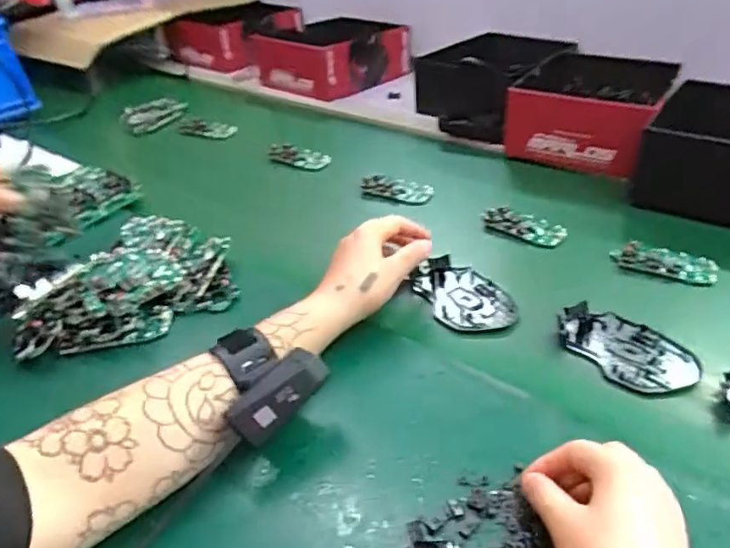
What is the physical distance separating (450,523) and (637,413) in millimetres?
170

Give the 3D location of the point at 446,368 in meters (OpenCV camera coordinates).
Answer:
(0.068, 0.078, 0.447)

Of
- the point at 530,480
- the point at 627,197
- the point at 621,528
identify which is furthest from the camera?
the point at 627,197

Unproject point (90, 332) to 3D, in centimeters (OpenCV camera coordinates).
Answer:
(-23.6, 5.2, 50.1)

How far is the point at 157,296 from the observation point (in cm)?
53.2

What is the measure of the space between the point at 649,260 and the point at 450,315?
8.29 inches

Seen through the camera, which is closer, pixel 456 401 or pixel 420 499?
pixel 420 499

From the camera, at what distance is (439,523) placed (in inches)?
12.90

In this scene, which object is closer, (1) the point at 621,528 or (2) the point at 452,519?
(1) the point at 621,528

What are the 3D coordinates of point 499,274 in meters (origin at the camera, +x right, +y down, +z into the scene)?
(0.146, 0.001, 0.584)

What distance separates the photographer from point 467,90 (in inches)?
35.31

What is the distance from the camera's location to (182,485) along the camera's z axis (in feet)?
1.194

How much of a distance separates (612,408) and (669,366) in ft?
0.224

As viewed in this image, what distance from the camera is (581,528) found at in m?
0.253

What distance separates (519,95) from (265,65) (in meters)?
0.598

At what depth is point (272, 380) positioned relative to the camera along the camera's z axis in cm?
37.0

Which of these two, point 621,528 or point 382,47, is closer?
point 621,528

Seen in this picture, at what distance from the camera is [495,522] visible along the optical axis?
0.326 m

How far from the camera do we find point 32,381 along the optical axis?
0.584m

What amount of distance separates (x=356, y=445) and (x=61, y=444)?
0.181 m

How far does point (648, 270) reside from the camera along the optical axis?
0.520m

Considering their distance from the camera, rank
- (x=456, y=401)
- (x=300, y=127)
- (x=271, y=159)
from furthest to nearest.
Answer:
1. (x=300, y=127)
2. (x=271, y=159)
3. (x=456, y=401)

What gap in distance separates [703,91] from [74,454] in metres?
0.768
